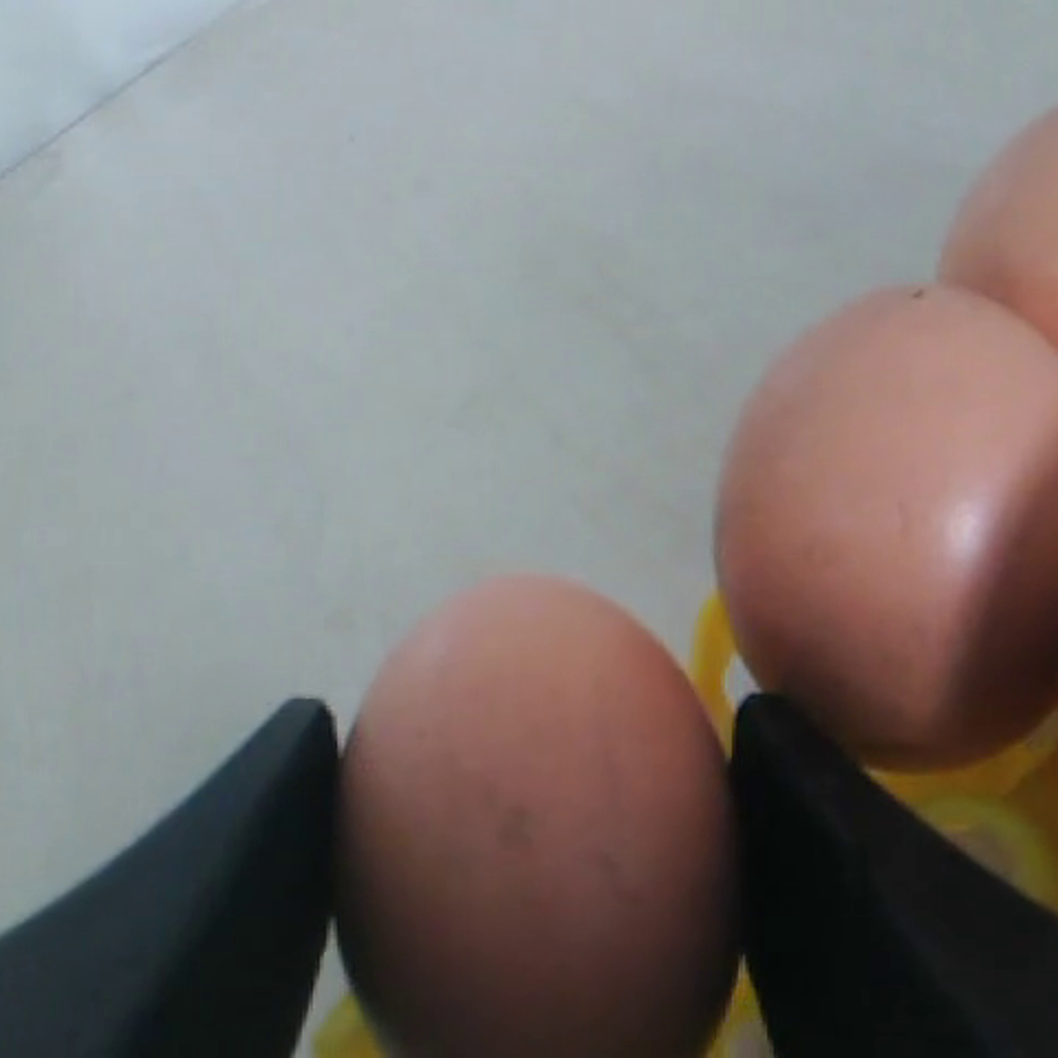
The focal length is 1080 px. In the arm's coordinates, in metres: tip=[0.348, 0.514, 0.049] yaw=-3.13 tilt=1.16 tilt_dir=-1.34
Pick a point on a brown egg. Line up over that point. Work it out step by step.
Brown egg: pixel (536, 814)
Going straight down, the gripper lands at: (545, 774)
Offset right in the image ~ 0.009 m
Offset up in the image ~ -0.016 m
Image right, in the arm's axes = (cos(yaw), sin(yaw)) = (cos(-3.13), sin(-3.13)) = (-1.000, -0.012)
Image up, in the arm's axes = (-sin(yaw), cos(yaw)) = (0.012, -1.000)
Move = offset right * image right + offset up * image up = 0.009 * (-1.000, -0.012) + (-0.016) * (0.012, -1.000) = (-0.009, 0.016) m
Goal = tip + move = (0.348, 0.514) + (-0.009, 0.016) = (0.339, 0.530) m
Length of the move = sqrt((-0.009)**2 + 0.016**2) = 0.018 m
Lined up before the move (within 0.02 m)? 0.018 < 0.02, so yes
